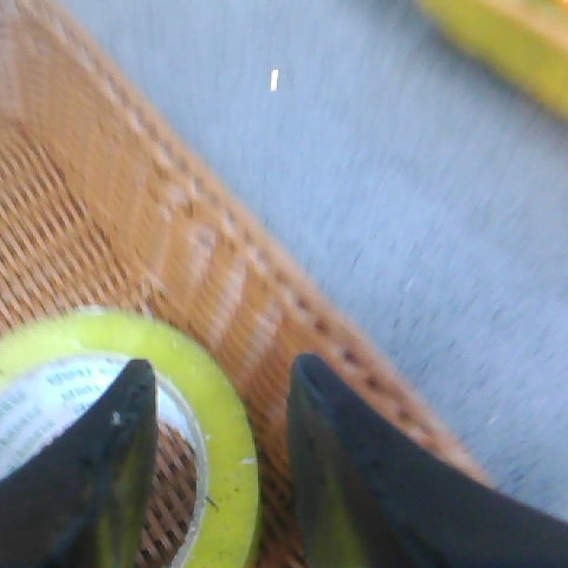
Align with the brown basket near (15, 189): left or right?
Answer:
Left.
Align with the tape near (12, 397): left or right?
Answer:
Left.
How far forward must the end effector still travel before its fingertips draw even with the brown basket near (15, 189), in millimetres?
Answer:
~195 millimetres.
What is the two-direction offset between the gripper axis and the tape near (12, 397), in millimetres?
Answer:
Left by 66 millimetres, down by 38 millimetres.
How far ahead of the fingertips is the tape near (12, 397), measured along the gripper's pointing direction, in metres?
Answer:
~0.069 metres.
